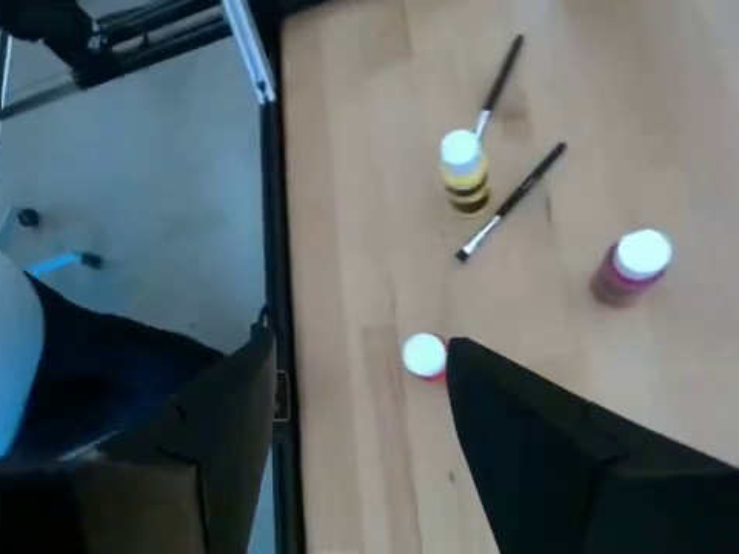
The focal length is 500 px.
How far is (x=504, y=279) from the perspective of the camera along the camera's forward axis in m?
0.43

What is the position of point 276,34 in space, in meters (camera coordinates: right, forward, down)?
(-0.106, 0.559, -0.277)

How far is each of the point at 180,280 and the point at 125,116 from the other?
0.73 m

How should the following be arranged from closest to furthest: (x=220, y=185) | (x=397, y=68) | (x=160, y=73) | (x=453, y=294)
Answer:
(x=453, y=294)
(x=397, y=68)
(x=220, y=185)
(x=160, y=73)

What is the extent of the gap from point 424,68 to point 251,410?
0.48m

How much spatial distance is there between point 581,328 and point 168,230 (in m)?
1.43

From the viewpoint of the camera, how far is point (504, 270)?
1.402 feet

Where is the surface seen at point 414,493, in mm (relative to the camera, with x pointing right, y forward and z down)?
(35, 402, 171)

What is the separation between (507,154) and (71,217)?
1730 millimetres

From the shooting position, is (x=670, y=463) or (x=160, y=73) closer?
(x=670, y=463)

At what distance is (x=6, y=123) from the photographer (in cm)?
194.3

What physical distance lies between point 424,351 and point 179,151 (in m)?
1.55

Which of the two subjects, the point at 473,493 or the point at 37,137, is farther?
the point at 37,137

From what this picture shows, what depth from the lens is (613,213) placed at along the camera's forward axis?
0.41m

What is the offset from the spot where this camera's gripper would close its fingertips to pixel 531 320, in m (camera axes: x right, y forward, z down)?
(0.128, 0.302, 0.017)

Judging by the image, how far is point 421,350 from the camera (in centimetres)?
32.9

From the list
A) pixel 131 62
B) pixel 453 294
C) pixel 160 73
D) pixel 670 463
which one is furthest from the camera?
pixel 160 73

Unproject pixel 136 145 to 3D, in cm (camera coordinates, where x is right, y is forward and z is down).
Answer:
(-82.9, 170.1, -46.9)

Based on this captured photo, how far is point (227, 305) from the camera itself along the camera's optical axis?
1.44 metres

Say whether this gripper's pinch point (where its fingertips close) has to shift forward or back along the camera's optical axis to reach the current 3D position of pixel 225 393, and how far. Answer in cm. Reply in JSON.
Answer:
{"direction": "back", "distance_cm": 3.5}

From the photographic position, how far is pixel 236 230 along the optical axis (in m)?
1.50

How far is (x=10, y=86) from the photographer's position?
200.1cm

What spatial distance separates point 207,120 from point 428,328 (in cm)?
146.4

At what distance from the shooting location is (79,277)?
63.78 inches

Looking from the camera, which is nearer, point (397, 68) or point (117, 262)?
point (397, 68)

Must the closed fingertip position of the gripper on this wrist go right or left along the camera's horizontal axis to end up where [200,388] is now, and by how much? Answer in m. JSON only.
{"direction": "left", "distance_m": 0.026}

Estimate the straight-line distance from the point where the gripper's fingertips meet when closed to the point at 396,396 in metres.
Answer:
0.33
